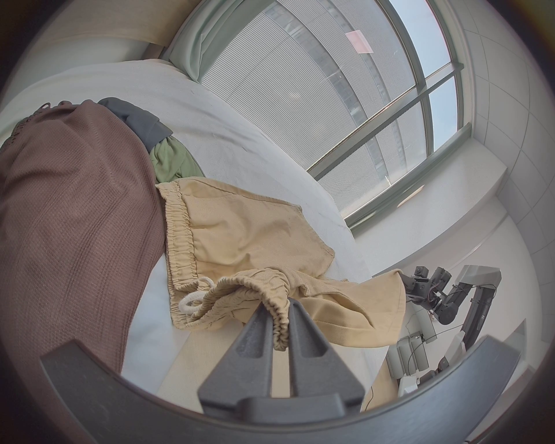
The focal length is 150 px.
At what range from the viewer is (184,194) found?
0.576 ft

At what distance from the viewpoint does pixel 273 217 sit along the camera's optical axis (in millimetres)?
349

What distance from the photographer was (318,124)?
116.7 centimetres

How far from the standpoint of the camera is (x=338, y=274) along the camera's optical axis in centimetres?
49.9

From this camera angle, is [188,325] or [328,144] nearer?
[188,325]

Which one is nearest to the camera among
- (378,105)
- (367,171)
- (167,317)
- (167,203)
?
(167,317)

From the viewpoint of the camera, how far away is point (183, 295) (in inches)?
5.19

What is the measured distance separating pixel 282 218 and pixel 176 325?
12.35 inches

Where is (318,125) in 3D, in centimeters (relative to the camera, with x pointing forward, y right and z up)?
(117.1, 37.2, 87.0)

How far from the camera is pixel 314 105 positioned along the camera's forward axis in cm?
102.5

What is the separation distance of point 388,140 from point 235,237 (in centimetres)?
187.3

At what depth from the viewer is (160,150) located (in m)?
0.176

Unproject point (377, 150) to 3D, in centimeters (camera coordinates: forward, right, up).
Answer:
(135.8, 110.5, 78.5)

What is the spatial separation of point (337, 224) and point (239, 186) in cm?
84.6

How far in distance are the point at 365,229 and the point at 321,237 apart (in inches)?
70.69

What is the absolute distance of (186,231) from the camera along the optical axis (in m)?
0.154

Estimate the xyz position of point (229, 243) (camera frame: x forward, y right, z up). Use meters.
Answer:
(0.191, -0.063, -0.028)

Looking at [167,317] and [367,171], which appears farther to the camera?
[367,171]

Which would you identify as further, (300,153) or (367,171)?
(367,171)

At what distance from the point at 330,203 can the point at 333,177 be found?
0.446 m

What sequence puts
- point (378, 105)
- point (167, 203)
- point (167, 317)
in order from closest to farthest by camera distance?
point (167, 317), point (167, 203), point (378, 105)

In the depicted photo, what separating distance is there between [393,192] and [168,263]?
233.1 centimetres

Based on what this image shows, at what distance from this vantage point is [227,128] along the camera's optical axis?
0.508 metres
